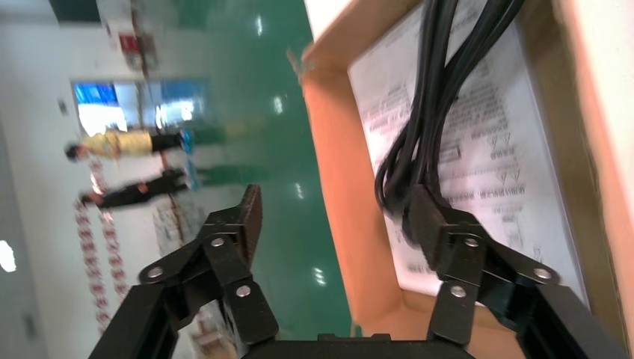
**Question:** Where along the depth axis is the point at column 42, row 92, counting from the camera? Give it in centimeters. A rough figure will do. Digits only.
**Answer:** 339

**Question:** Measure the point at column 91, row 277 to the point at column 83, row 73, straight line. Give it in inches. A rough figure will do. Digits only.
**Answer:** 88

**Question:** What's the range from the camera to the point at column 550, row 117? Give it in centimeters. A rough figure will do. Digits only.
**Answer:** 19

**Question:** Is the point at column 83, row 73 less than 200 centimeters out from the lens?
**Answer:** No.

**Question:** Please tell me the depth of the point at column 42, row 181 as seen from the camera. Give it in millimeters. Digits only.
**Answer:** 3390

